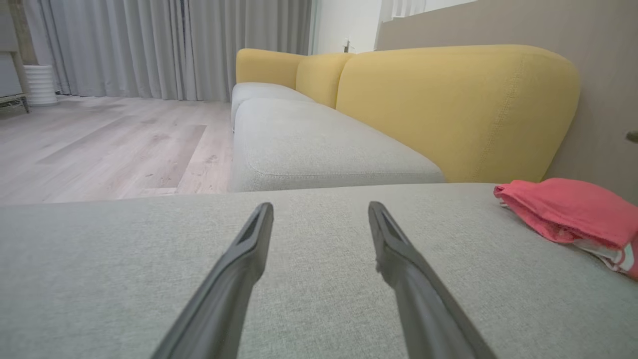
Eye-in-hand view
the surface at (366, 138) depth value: 740 mm.
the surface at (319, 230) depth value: 263 mm.
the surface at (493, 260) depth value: 245 mm.
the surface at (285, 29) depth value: 3092 mm.
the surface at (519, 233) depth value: 306 mm.
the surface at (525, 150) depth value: 627 mm.
